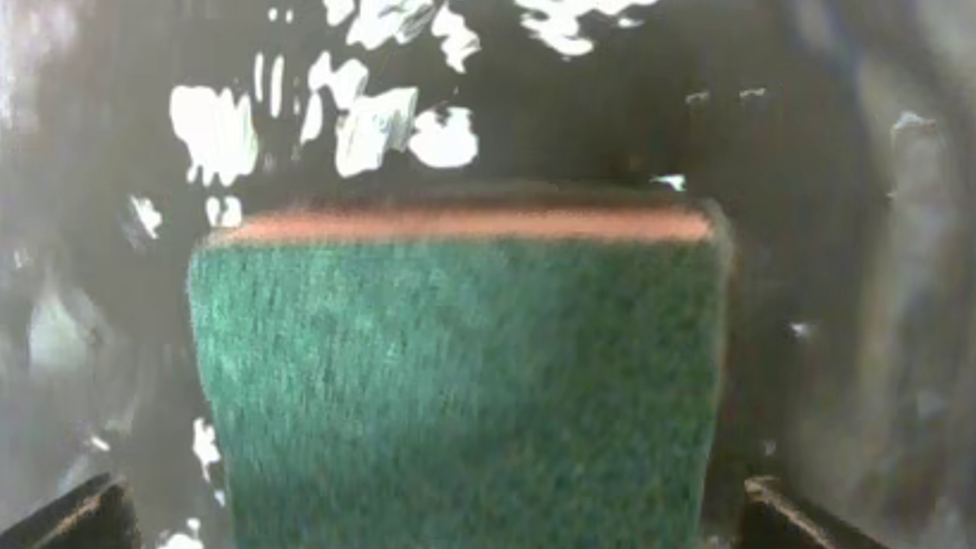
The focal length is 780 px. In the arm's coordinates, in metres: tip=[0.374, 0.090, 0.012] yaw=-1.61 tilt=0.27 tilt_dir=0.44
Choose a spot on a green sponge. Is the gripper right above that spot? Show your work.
Green sponge: at (464, 356)
Going straight down, the gripper lands at: (430, 519)
Offset right in the picture ~ 0.006 m
Offset up in the picture ~ 0.025 m
Picture right, in the arm's axes = (cos(yaw), sin(yaw)) = (cos(-1.61), sin(-1.61)) = (-0.039, -0.999)
Picture up, in the arm's axes = (-sin(yaw), cos(yaw)) = (0.999, -0.039)
Move = offset right * picture right + offset up * picture up = 0.006 * (-0.039, -0.999) + 0.025 * (0.999, -0.039) = (0.025, -0.007) m
New position = tip + move = (0.374, 0.090) + (0.025, -0.007) = (0.399, 0.083) m
Distance to move = sqrt(0.025**2 + (-0.007)**2) = 0.026 m
Lined up (within 0.02 m)? 0.026 >= 0.02, so no
